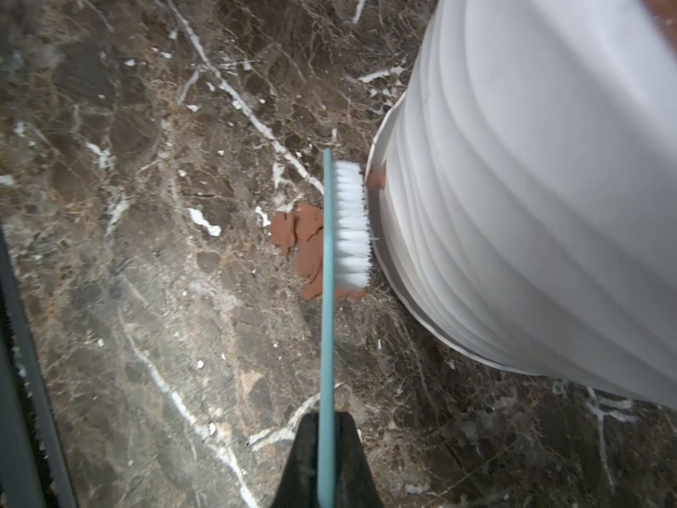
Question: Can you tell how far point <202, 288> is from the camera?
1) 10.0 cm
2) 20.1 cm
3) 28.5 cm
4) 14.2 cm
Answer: 2

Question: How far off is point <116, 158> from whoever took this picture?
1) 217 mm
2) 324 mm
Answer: 1

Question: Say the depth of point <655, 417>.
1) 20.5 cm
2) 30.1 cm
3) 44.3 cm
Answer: 1

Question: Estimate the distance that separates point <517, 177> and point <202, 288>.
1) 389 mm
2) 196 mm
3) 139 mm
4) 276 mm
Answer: 2

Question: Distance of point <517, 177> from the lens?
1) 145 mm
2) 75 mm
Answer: 2

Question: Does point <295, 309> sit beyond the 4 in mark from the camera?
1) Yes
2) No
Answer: 1

